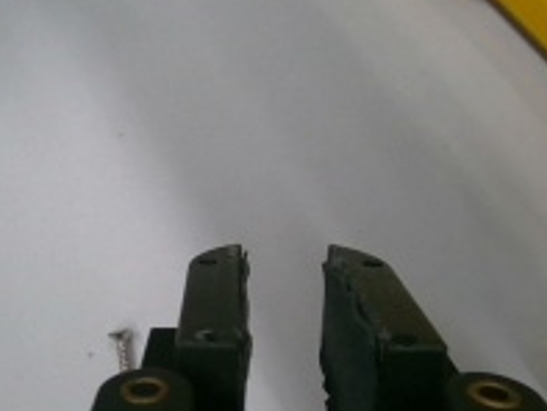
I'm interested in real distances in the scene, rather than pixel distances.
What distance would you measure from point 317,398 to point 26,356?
85 mm

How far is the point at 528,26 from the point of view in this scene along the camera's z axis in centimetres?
20.1

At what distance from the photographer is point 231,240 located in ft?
0.603

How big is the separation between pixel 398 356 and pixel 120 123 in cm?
15.2

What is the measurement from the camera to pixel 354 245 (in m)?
0.183

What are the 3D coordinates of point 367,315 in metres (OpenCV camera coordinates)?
(0.012, 0.015, 0.080)

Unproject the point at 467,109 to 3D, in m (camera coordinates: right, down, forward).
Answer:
(0.062, -0.030, 0.202)

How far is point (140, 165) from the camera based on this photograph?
0.195m

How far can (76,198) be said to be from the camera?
0.190 meters

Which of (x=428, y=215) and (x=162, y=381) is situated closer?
(x=162, y=381)

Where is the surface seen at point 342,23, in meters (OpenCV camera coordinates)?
(0.023, -0.063, 0.217)

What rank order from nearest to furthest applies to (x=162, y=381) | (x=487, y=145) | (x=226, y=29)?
1. (x=162, y=381)
2. (x=487, y=145)
3. (x=226, y=29)

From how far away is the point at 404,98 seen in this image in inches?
8.02

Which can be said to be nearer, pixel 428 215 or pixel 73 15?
pixel 428 215

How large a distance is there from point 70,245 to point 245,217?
0.055 metres

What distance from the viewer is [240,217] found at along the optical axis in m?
0.187

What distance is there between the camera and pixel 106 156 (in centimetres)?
19.6

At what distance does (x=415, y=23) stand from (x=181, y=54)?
0.081m

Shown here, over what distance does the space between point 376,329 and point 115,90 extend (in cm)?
15.7

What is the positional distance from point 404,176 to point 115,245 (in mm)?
92

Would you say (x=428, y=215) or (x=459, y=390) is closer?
(x=459, y=390)

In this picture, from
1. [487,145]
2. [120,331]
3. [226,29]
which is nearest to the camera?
[120,331]

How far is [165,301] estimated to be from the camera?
176 millimetres
